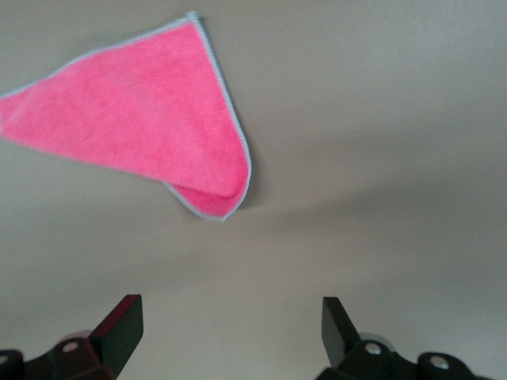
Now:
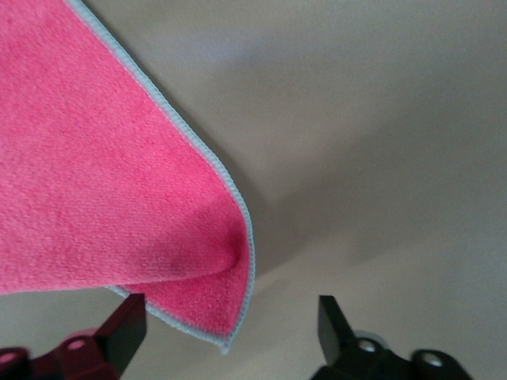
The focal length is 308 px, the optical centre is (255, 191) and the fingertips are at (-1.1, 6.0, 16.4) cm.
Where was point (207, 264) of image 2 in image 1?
[221, 189]
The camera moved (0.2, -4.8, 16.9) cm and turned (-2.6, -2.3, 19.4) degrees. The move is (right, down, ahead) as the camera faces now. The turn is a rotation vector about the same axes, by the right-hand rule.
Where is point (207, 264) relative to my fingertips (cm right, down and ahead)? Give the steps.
Match in image 1: (221, 189)
Lens distortion: small
Corrected for the turn = (221, 189) rotated by (2.6, 2.3, -19.4) degrees = (232, 185)
Disparity in y = 185 - 264 = -79 px
Pixels from centre = 185 - 191 = -6 px
Depth = (focal length × move down - pixels from centre × move ahead) / disparity = (308 × (-4.8) - (-6) × 16.9) / (-79) = (-1478.4 - (-101.4)) / (-79) = -1377 / (-79) = 17.4 cm
Right of the camera = (x - centre x) × depth / focal length = (207 - 255) × 17.4 / 308 = -2.7 cm
Down from the camera = (y - centre y) × depth / focal length = (264 - 191) × 17.4 / 308 = 4.1 cm
Offset = (right, down, depth) - fingertips = (-2.7, 4.1, 17.4) - (-1.1, 6.0, 16.4) = (-1.6, -1.9, 1.0) cm
Between the fingers? maybe
